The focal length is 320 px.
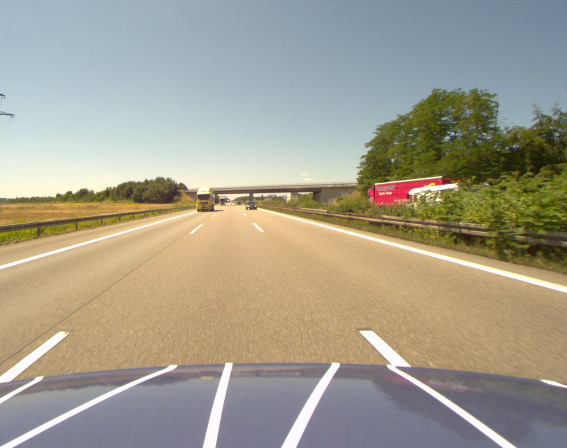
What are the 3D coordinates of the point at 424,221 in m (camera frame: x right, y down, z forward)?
(4.62, -0.12, 11.79)

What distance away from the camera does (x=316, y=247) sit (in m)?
11.2

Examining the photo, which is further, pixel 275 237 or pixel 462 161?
pixel 462 161

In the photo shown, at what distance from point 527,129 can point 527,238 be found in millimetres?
48299

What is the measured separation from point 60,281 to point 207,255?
4063 millimetres

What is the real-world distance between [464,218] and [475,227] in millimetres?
644

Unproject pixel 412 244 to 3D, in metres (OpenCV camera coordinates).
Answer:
(4.17, 0.64, 11.65)

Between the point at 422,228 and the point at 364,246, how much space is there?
2.07m

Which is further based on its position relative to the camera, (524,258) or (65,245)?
(65,245)

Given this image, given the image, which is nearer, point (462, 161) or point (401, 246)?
point (401, 246)

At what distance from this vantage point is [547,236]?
767 centimetres

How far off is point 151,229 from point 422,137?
178 ft

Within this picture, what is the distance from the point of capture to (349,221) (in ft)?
62.9

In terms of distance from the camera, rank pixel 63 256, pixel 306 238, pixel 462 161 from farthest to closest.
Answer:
pixel 462 161, pixel 306 238, pixel 63 256

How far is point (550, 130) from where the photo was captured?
48.1 metres

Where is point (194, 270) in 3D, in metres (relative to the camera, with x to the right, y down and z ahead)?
(-2.19, 1.13, 7.40)

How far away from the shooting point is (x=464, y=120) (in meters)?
47.7

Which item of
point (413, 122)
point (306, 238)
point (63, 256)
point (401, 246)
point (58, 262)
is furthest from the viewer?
point (413, 122)

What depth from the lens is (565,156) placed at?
46.3 m

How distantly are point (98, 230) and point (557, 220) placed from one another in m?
20.4

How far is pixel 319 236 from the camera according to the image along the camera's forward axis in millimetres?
14398

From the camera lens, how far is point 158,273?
716 centimetres

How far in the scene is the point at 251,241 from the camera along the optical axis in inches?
496
